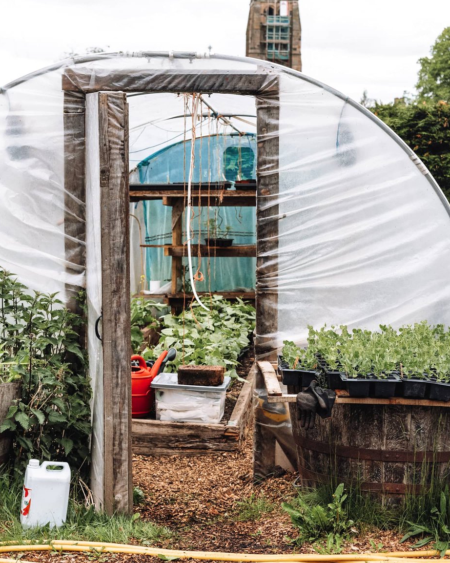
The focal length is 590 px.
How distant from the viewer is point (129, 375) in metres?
3.27

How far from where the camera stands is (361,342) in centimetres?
340

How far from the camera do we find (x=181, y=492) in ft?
13.3

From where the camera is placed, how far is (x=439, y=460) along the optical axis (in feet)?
9.88

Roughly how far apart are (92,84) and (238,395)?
10.6ft

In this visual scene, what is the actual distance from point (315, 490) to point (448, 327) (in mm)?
1226

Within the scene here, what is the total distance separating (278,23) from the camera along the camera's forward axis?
1230 centimetres

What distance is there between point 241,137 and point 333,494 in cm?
617

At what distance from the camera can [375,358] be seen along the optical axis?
3076mm

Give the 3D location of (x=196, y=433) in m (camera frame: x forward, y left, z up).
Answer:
(4.68, 0.22, -1.20)

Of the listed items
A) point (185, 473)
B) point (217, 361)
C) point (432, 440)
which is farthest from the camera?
point (217, 361)

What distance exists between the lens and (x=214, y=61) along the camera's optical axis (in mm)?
3894

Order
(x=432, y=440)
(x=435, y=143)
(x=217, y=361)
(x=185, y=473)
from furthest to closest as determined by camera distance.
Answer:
(x=435, y=143)
(x=217, y=361)
(x=185, y=473)
(x=432, y=440)

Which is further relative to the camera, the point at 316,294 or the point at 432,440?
the point at 316,294

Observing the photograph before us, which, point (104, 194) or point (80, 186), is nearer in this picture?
point (104, 194)

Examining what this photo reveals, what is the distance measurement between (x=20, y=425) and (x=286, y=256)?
1963 millimetres

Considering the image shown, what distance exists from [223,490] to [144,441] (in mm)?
892

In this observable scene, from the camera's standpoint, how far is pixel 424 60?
20.8m

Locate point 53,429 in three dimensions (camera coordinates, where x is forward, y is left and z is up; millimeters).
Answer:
(3463, 1002, -866)

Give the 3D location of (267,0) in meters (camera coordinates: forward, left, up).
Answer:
(12.58, -0.89, 5.93)

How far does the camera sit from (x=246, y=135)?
8.15 meters

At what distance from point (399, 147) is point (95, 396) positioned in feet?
8.33
